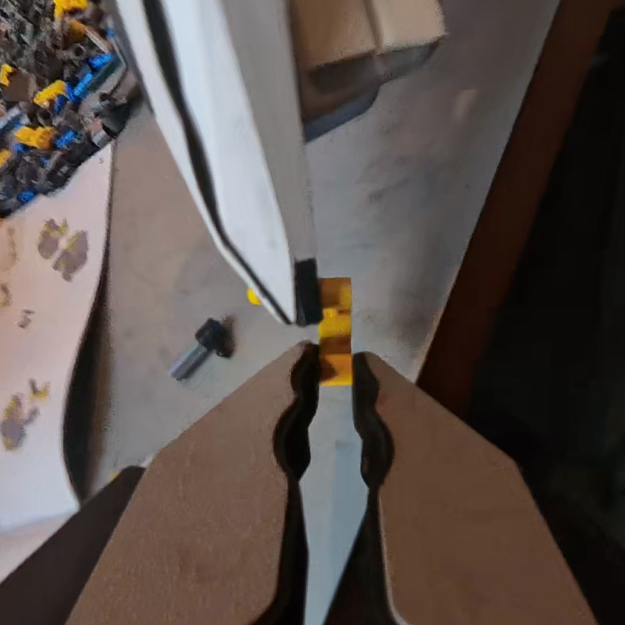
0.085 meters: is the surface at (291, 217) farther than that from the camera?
Yep

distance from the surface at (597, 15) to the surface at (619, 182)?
0.079 meters

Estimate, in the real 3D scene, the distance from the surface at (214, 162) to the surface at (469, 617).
0.097 meters

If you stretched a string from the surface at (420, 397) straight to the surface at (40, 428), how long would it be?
0.171 meters

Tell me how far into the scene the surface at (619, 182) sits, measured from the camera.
0.253 meters

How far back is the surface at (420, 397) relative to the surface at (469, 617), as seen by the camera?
0.045 meters

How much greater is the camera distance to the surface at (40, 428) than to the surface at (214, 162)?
0.099 meters

